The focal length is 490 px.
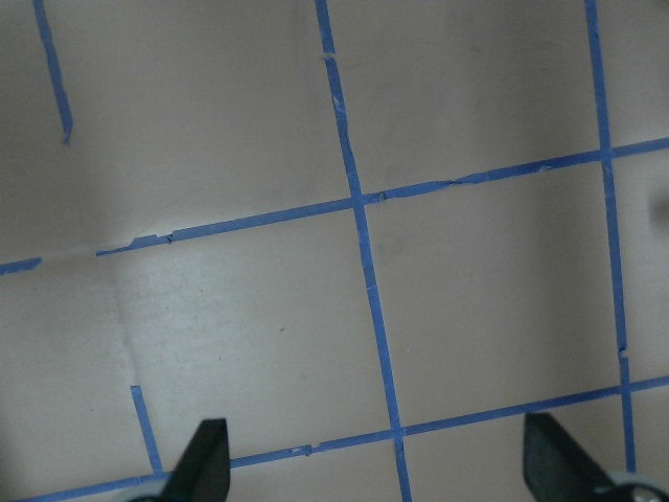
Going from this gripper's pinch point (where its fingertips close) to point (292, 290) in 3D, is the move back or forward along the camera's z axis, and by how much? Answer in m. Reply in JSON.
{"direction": "forward", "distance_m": 0.310}

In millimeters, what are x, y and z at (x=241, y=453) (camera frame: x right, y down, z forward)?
(-97, 207, 497)

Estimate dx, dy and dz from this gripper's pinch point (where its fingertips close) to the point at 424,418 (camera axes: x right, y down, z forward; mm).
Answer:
(78, 114, 337)

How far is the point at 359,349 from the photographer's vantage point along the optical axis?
482 millimetres

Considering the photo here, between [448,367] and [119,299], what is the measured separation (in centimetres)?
32.9

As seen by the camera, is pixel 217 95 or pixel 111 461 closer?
pixel 217 95

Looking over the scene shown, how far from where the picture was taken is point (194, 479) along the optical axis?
0.372 ft

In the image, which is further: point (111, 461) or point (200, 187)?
point (111, 461)

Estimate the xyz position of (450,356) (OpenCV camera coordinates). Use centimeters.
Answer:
(11.3, 10.5, 48.6)

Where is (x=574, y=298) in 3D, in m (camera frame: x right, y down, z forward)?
(0.235, 0.047, 0.480)

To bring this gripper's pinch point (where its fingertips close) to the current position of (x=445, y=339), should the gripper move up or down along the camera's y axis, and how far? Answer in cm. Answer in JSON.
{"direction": "down", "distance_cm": 3.0}

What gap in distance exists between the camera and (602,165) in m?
0.459

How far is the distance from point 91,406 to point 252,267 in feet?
0.708

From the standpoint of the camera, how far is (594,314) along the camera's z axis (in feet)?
1.587

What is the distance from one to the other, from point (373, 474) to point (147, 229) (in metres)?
0.336

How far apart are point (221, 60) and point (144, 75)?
2.74 inches

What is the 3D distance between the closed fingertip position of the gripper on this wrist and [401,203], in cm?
32.0

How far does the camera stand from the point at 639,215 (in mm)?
468

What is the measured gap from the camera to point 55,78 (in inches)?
17.01

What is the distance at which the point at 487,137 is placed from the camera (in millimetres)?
452

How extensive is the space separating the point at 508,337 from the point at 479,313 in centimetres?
4.0

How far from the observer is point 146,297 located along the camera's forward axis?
467 mm

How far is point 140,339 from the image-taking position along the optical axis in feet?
1.555

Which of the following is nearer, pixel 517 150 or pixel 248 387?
pixel 517 150

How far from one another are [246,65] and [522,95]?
252 millimetres
